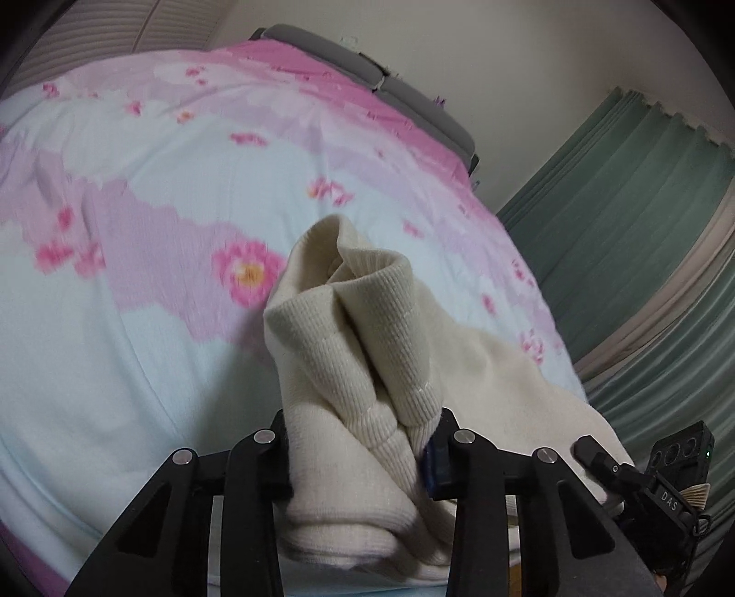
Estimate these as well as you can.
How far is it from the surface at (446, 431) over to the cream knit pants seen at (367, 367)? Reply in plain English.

Somewhere around 3.6 cm.

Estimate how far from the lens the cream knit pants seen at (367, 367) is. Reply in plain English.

It's roughly 8.1 cm from the lens.

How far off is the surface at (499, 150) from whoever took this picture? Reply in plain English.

Around 193.4 cm.

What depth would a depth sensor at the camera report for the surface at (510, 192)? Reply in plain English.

Roughly 220.6 cm.

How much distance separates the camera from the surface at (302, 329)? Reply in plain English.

7.5 cm.

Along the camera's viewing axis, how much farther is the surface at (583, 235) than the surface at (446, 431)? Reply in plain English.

About 137.1 cm.

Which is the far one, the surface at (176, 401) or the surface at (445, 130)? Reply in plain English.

My answer is the surface at (445, 130).

